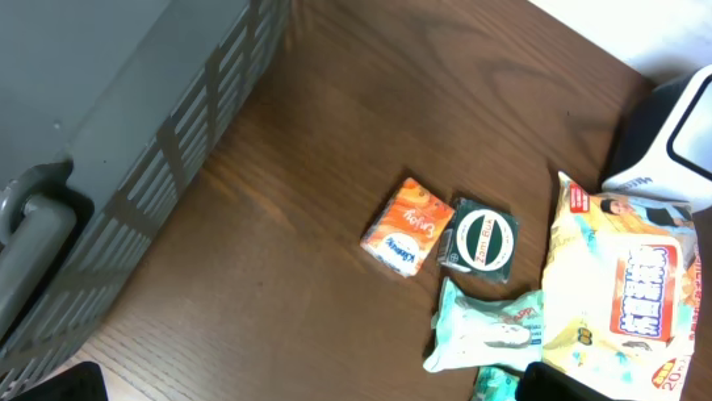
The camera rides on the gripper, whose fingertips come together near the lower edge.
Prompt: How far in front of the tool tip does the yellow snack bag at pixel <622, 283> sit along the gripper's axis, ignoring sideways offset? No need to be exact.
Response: 10 inches

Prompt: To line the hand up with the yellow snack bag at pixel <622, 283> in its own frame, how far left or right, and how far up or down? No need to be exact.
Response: Right by 11 inches, down by 5 inches

